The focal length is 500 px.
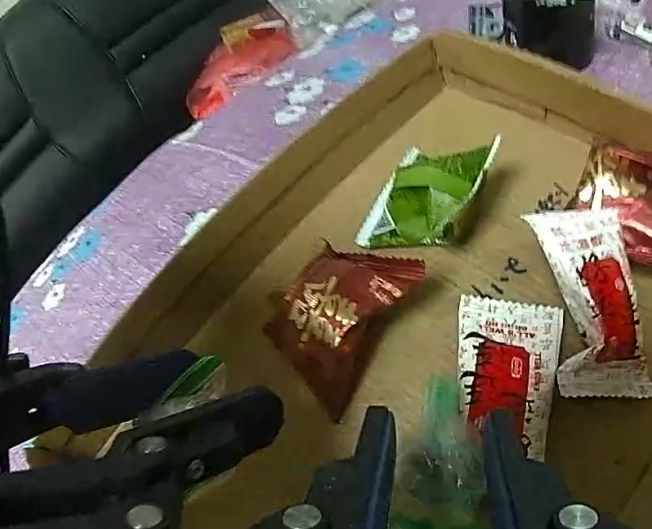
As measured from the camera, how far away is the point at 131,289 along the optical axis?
279mm

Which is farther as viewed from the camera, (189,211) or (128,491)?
(189,211)

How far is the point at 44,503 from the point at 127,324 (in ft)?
0.47

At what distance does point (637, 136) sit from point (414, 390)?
148 mm

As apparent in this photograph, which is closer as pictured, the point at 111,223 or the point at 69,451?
the point at 69,451

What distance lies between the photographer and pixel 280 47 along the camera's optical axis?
33.95 inches

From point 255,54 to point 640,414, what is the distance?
2.839 ft

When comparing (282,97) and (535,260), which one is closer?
(535,260)

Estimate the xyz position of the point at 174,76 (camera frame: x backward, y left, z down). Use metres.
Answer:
(-0.984, 0.335, -0.392)

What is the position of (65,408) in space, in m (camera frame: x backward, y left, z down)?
(-0.138, 0.084, 0.042)

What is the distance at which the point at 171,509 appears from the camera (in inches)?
3.26

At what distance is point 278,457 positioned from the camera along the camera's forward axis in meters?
0.19

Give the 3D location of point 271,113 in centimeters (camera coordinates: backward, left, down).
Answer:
(-32.3, 3.9, -9.9)

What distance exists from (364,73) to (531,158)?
140mm

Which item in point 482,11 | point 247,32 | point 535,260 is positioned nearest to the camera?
point 535,260

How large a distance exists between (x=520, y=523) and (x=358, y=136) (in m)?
0.21

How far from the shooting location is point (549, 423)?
15.8 cm

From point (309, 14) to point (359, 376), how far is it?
0.86 m

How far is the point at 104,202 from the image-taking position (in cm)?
33.9

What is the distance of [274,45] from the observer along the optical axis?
0.86 meters

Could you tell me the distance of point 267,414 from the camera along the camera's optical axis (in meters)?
0.14

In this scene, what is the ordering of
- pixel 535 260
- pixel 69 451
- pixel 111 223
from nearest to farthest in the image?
pixel 535 260, pixel 69 451, pixel 111 223

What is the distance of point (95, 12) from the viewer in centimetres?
90.8
